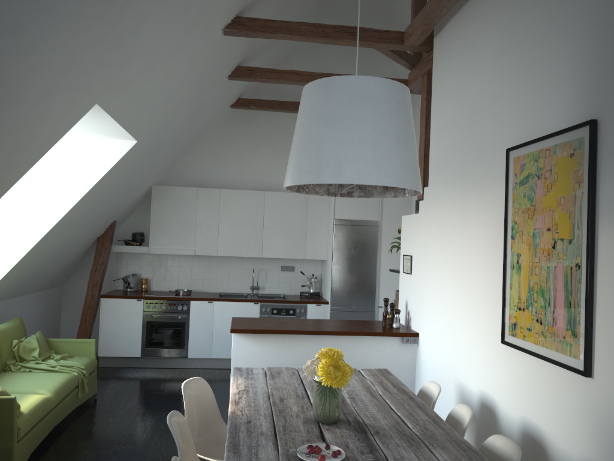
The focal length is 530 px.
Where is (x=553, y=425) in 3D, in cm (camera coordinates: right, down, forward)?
(125, 99, 270)

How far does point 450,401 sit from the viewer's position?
13.2 feet

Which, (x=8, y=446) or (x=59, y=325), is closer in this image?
(x=8, y=446)

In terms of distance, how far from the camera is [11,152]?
322cm

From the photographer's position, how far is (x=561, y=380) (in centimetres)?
265

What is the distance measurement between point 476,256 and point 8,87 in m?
2.99

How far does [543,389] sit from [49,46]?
122 inches

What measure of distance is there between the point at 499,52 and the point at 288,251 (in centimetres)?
434

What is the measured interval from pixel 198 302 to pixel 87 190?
232cm

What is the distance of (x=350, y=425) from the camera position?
2.64m

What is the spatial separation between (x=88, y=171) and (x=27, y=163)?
1.55m

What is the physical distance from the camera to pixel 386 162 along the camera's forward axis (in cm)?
238

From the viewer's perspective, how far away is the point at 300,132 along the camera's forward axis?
8.36 ft

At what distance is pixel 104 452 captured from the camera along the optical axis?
4.10 m

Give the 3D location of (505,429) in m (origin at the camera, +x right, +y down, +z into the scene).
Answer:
(1.18, 1.19, 3.18)

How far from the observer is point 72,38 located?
9.24 feet

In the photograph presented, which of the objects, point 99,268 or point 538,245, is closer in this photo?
point 538,245

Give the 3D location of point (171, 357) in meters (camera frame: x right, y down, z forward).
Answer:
(-1.73, 1.62, 6.79)

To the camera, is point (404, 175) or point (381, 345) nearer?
point (404, 175)

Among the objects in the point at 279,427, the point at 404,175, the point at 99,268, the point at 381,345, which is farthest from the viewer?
the point at 99,268

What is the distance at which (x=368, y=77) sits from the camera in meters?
2.43

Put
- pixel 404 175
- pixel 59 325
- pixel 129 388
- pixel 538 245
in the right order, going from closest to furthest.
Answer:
pixel 404 175
pixel 538 245
pixel 129 388
pixel 59 325

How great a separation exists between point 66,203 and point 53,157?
17.6 inches
